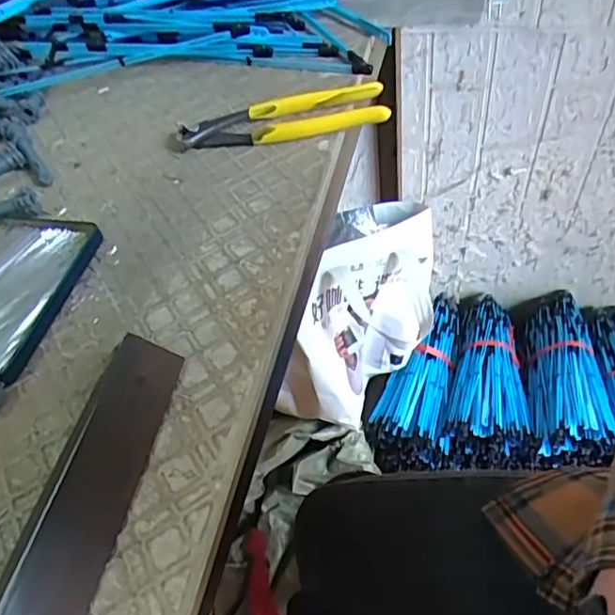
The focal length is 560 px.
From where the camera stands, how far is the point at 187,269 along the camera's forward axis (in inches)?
14.53

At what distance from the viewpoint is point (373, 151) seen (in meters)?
0.856

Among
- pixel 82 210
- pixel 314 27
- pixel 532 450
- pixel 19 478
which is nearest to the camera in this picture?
pixel 19 478

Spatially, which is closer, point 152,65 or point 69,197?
point 69,197

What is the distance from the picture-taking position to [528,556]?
388mm

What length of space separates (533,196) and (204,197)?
622 mm

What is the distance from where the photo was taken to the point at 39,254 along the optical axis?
0.392 meters

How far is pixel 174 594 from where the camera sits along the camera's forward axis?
24.6cm

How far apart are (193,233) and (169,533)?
0.203 meters

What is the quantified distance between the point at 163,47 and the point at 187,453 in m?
0.423

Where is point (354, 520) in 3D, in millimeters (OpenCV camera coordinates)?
(38, 174, 456)

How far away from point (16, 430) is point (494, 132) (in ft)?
2.311

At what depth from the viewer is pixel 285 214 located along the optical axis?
15.27 inches

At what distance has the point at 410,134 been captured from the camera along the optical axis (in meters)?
0.823

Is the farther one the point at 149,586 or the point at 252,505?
the point at 252,505

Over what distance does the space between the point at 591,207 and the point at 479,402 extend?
0.338m

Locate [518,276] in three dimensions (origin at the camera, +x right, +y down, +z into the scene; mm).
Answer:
(377, -54, 1006)

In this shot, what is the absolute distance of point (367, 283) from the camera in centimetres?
78.0

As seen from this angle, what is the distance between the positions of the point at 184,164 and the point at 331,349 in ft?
1.399

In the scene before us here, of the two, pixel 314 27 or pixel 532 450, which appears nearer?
pixel 314 27

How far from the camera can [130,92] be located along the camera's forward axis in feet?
1.705

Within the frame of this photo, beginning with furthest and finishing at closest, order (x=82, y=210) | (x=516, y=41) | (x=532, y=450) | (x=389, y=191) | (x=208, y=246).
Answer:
1. (x=389, y=191)
2. (x=532, y=450)
3. (x=516, y=41)
4. (x=82, y=210)
5. (x=208, y=246)

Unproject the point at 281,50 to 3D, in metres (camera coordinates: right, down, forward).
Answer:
(-0.024, -0.233, 0.512)
